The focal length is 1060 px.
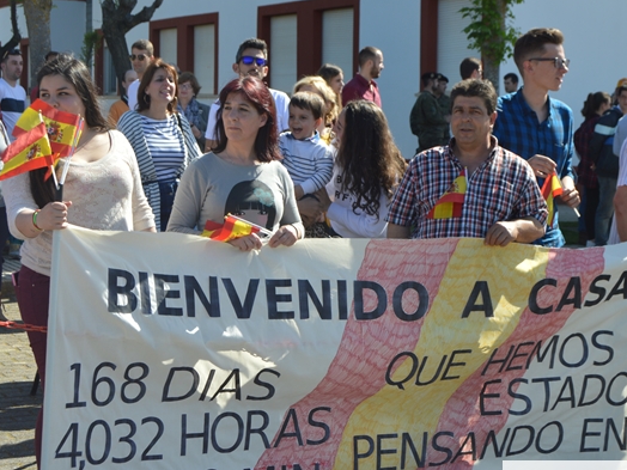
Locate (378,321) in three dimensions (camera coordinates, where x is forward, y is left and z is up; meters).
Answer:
(4.69, -0.29, -0.38)

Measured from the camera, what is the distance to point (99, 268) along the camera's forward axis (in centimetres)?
430

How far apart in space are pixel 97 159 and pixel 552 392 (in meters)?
2.36

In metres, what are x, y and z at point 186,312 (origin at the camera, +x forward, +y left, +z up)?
(4.40, 0.53, -0.32)

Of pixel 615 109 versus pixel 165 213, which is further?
pixel 615 109

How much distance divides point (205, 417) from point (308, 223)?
2.54 meters

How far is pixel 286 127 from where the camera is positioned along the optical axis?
8724 mm

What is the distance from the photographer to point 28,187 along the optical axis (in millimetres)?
4473

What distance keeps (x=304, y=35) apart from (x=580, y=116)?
598 cm

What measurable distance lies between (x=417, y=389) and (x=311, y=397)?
0.50m

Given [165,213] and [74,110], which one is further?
[165,213]

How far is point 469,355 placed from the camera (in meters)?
4.82

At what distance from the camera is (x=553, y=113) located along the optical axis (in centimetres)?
575

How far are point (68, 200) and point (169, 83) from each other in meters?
2.59

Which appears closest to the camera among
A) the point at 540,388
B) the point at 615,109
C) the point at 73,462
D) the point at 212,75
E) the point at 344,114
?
the point at 73,462

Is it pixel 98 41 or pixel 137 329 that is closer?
pixel 137 329

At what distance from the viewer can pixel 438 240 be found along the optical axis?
4815mm

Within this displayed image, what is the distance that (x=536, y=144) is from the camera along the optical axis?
5.66 meters

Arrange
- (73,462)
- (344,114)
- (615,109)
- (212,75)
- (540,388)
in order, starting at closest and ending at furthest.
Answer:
(73,462)
(540,388)
(344,114)
(615,109)
(212,75)

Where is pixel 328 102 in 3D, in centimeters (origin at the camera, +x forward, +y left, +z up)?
(781, -11, 98)

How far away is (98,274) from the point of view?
4290 millimetres

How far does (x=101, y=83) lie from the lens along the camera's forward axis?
2808 centimetres

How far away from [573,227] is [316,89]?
545 cm
